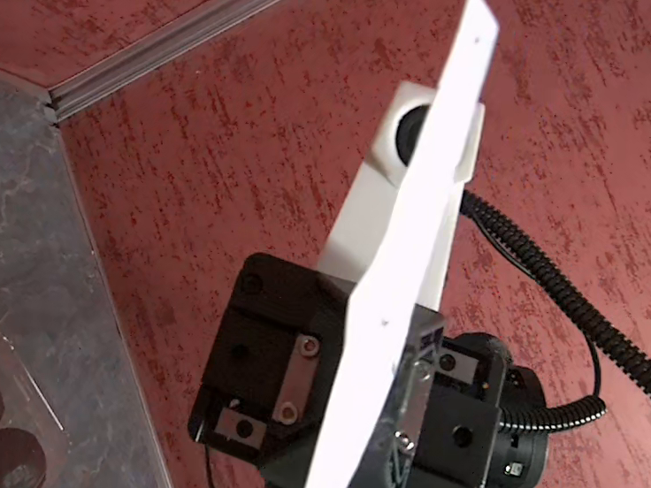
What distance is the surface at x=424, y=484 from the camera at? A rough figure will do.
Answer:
approx. 8 in
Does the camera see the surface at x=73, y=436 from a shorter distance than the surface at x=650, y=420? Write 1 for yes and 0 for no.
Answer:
1
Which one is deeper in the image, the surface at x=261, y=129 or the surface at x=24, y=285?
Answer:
the surface at x=261, y=129
